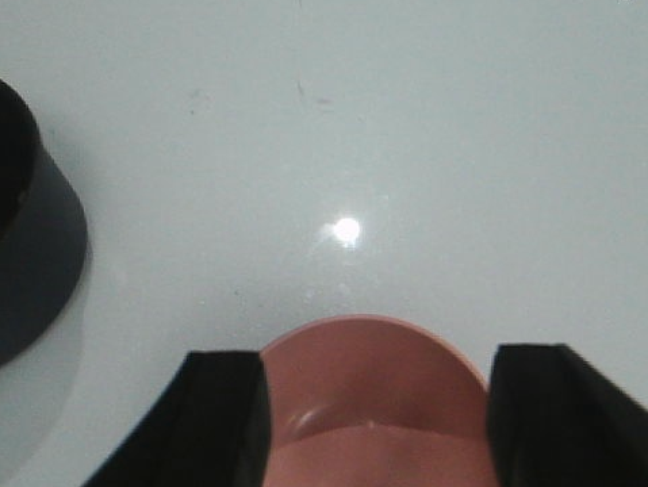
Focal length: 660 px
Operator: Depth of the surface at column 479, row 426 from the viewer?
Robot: About 11.7 in.
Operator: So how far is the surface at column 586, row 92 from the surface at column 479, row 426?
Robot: About 10.5 in.
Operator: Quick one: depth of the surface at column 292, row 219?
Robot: About 16.3 in.
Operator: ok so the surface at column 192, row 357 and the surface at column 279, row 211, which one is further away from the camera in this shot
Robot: The surface at column 279, row 211.
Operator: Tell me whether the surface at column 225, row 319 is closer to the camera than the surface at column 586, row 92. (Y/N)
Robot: Y.
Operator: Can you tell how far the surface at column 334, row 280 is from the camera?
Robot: About 15.4 in.
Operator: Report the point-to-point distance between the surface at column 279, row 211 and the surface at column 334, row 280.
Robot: About 2.4 in.
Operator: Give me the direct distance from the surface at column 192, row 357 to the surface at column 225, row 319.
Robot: About 10.8 in.
